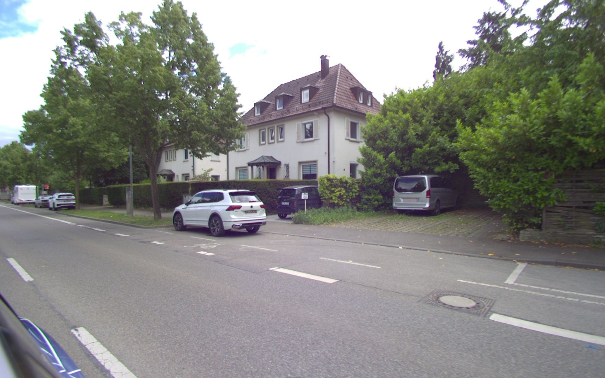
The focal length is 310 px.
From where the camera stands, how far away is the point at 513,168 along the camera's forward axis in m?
8.26

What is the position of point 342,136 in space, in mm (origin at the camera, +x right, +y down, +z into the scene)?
(3068, -3397, 21410)

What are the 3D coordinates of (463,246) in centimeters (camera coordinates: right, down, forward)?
(429, 146, 815)

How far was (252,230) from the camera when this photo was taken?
1219 centimetres

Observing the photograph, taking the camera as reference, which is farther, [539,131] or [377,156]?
[377,156]

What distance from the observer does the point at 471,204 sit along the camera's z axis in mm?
17774

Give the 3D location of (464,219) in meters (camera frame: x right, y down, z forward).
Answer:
(6.94, 1.26, 13.04)

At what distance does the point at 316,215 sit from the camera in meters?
13.2

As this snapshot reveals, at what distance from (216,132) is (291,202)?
5.34m

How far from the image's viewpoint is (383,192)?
1657cm

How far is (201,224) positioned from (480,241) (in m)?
9.09

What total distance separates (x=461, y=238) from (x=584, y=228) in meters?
2.63

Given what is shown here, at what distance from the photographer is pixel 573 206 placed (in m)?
7.82

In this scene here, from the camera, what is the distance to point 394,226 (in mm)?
11706

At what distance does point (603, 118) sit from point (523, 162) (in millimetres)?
1669

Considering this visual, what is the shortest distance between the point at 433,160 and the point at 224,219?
1085cm

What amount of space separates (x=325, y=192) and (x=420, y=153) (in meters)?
5.17

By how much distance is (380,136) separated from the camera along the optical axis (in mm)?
16274

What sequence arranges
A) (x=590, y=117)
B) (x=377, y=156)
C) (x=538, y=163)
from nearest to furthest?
(x=590, y=117), (x=538, y=163), (x=377, y=156)

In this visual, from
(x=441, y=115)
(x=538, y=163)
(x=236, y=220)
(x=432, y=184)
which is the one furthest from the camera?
(x=441, y=115)

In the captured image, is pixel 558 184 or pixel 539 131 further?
pixel 558 184

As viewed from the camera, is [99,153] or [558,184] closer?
[558,184]

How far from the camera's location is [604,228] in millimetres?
7188
